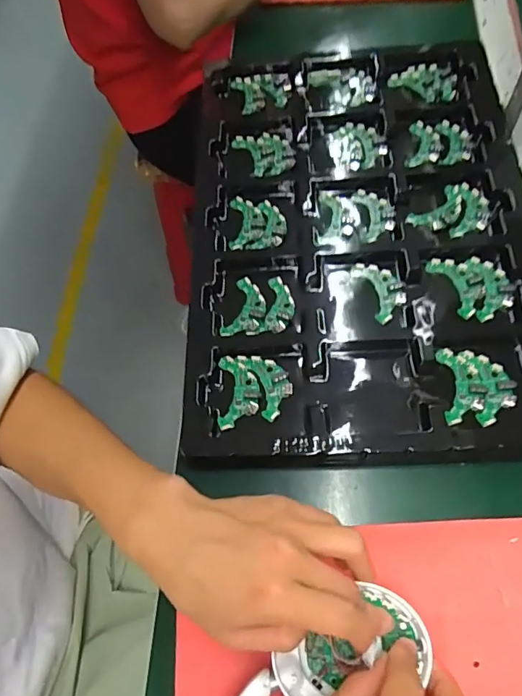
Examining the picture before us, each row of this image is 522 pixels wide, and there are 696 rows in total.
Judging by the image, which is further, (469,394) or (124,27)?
(124,27)

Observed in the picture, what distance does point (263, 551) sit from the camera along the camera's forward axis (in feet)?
0.862

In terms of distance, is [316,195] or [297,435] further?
[316,195]

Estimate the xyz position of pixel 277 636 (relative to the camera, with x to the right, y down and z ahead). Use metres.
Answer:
(0.010, 0.166, 0.267)

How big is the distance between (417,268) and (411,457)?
0.168m

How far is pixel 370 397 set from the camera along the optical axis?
0.381 metres

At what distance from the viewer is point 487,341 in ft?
1.272

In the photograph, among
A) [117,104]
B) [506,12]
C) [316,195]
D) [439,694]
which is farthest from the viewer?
[117,104]

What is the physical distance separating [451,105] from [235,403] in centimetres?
38.4

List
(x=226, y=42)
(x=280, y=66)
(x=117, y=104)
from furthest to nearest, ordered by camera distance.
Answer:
(x=117, y=104) → (x=226, y=42) → (x=280, y=66)

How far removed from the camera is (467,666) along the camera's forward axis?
0.297 meters

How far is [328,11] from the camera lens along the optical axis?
65.9 cm

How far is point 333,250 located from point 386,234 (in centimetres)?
5.4

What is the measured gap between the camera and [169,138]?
86.7 cm

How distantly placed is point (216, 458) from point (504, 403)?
224 mm

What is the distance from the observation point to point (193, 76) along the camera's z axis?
778 millimetres

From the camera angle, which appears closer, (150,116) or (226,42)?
(226,42)

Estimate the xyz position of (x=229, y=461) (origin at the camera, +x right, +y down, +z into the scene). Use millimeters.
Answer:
(-23, 88, 364)

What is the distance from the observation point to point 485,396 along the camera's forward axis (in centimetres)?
36.8

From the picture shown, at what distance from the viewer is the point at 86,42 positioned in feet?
2.576

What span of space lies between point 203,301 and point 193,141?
524 millimetres

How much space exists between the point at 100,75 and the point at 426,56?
1.700ft

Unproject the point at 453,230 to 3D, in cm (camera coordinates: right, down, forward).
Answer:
(17.7, -10.5, 44.3)
